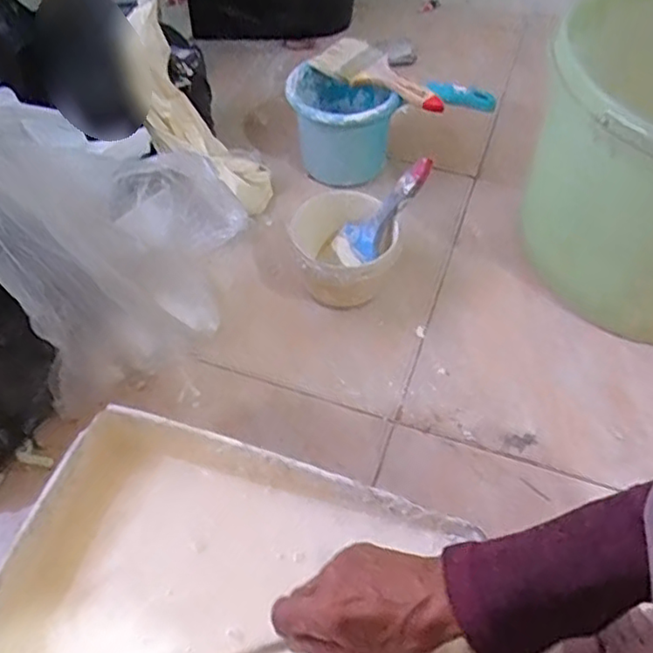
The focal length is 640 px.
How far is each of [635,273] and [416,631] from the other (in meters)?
0.428

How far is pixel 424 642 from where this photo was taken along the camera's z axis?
0.414m

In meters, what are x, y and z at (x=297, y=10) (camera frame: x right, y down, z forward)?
(-0.050, -0.538, 1.084)

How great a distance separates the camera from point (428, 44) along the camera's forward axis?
3.556 ft

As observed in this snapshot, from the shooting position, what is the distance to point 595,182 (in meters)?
0.581

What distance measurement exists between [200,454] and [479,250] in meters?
0.425

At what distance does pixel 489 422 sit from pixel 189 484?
0.302m

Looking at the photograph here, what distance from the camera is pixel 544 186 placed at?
2.107ft

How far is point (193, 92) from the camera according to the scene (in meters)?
0.865

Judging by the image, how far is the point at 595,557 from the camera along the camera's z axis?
1.234 feet

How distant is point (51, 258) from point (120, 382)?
0.191m

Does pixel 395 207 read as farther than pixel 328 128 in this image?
No

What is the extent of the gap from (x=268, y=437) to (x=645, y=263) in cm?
41.2

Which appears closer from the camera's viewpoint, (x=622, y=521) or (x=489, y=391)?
(x=622, y=521)

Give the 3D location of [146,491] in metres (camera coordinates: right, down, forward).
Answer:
(-0.160, 0.147, 0.566)

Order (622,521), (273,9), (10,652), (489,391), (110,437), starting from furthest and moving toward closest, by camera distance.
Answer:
(273,9) → (489,391) → (110,437) → (10,652) → (622,521)

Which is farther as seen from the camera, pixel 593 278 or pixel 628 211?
pixel 593 278

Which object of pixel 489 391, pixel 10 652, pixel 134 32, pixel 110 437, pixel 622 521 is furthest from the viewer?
pixel 134 32

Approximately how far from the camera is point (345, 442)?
0.637 m

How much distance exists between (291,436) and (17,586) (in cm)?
26.9

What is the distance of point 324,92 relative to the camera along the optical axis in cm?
86.6

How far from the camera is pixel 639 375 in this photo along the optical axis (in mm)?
666

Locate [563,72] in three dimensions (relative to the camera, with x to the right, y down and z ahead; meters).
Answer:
(0.216, -0.231, 0.582)
